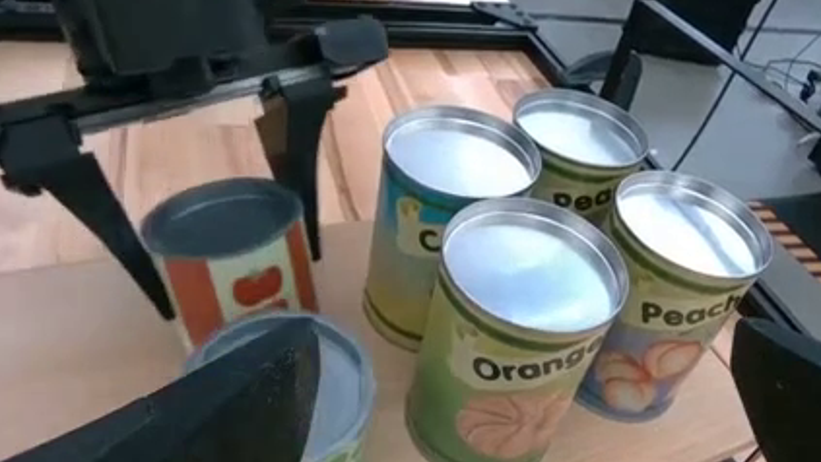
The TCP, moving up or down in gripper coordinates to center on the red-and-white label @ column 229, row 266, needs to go 4.0 cm down.
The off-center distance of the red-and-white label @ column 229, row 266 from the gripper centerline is 10.4 cm left.
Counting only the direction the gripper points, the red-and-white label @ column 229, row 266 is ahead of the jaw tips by 12.1 cm.
